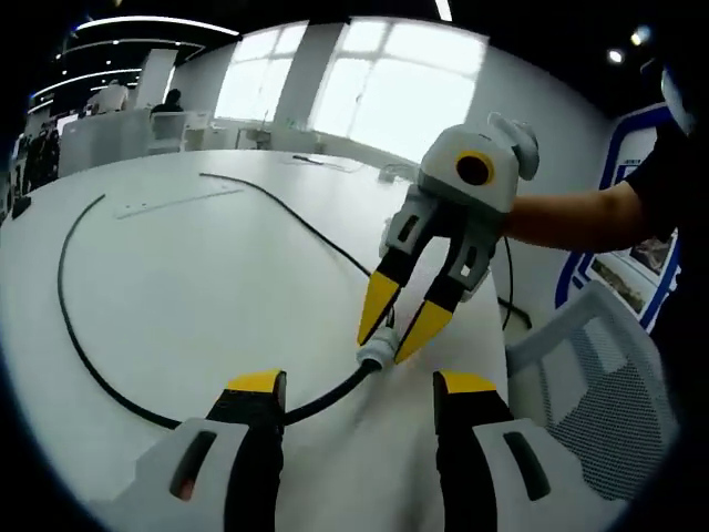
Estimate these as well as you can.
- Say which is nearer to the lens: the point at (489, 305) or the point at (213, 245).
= point at (213, 245)
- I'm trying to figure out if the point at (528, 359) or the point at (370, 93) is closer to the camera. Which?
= point at (528, 359)
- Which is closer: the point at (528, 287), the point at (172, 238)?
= point at (172, 238)
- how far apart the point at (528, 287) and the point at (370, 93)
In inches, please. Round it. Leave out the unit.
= 110
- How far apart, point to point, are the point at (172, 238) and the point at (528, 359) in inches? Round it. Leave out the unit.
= 20
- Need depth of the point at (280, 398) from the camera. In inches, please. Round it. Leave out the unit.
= 3
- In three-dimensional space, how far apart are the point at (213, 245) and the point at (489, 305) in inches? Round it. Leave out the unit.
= 17
